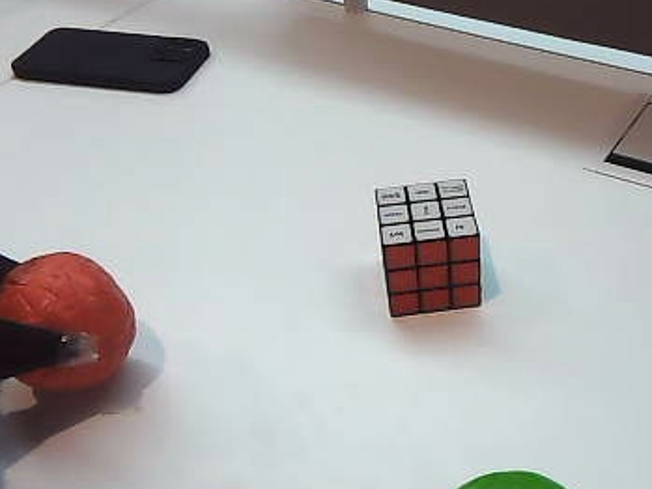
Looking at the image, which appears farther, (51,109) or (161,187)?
(51,109)

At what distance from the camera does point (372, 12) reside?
2.787 ft

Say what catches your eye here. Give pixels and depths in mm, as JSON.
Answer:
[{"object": "black phone", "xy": [109, 58], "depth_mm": 806}]

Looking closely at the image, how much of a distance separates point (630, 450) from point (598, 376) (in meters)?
0.052

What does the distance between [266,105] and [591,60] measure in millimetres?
286

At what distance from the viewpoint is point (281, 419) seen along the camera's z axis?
0.474 meters

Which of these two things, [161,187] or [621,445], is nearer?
[621,445]

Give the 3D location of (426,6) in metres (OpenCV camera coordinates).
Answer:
(0.093, -0.219, 0.790)

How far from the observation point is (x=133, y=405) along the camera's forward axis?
19.59 inches

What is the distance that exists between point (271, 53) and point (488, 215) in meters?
0.312

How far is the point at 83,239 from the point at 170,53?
246mm

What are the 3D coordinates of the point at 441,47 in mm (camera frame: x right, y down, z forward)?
(106, -181, 781)

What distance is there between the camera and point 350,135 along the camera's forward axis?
68.8cm

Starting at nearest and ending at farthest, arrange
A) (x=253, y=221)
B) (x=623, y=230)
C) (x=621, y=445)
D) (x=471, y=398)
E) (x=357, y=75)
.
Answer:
1. (x=621, y=445)
2. (x=471, y=398)
3. (x=623, y=230)
4. (x=253, y=221)
5. (x=357, y=75)

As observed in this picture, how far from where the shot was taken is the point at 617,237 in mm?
552

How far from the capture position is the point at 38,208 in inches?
25.94

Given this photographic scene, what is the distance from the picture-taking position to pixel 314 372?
19.59 inches

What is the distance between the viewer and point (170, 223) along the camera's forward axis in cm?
62.6
